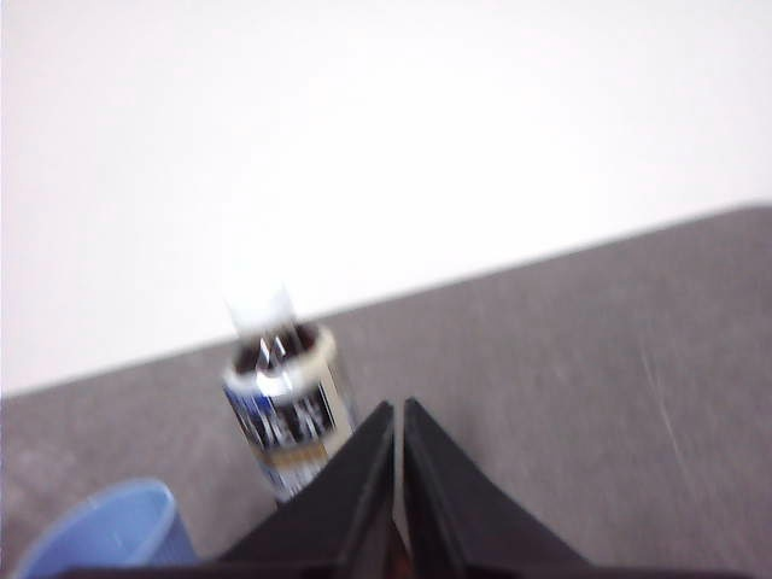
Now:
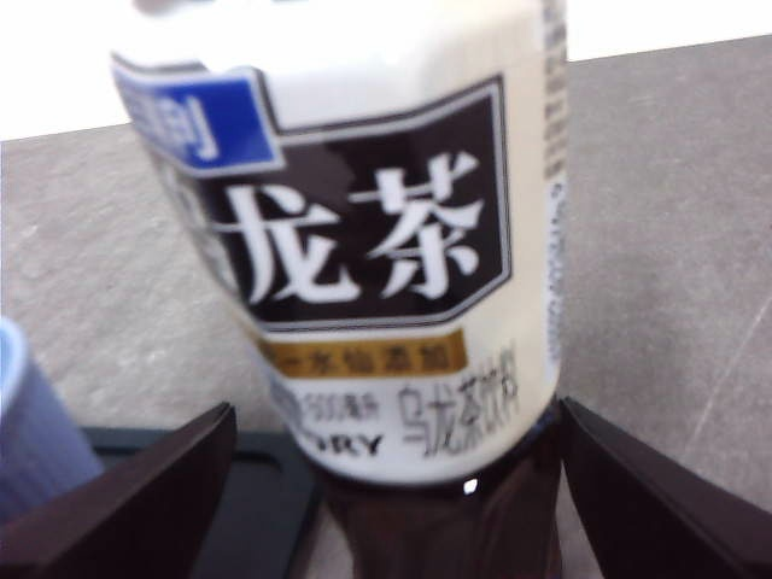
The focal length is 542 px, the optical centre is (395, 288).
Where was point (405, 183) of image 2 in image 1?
[303, 412]
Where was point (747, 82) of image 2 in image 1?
[536, 290]
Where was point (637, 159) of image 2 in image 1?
[470, 350]
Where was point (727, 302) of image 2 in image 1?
[507, 429]
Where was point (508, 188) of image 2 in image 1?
[329, 407]
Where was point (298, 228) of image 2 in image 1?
[278, 425]
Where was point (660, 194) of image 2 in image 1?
[480, 371]
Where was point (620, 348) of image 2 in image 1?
hidden
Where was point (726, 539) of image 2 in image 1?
on the gripper
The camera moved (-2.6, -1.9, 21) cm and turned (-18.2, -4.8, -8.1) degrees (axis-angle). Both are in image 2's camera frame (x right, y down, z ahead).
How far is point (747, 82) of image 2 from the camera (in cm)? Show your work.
Same point in image 1: (536, 290)
Lens distortion: small
Without the rotation = (536, 290) rotated by (18.2, 4.8, 8.1) degrees = (605, 136)
Shift in x = 605 - 747 = -142 px
Pixels from centre = 605 - 395 = 210 px
Depth = (focal length * move right - pixels from centre * move ahead) / shift = (542 * (-2.6) - 210 * 21) / (-142) = (-1409.2 - 4410) / (-142) = -5819.2 / (-142) = 41.0 cm
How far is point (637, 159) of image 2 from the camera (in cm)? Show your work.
Same point in image 1: (470, 350)
Lens distortion: small
Without the rotation = (470, 350) rotated by (18.2, 4.8, 8.1) degrees = (521, 190)
Shift in x = 521 - 637 = -116 px
Pixels from centre = 521 - 395 = 126 px
Depth = (focal length * move right - pixels from centre * move ahead) / shift = (542 * (-2.6) - 126 * 21) / (-116) = (-1409.2 - 2646) / (-116) = -4055.2 / (-116) = 35.0 cm
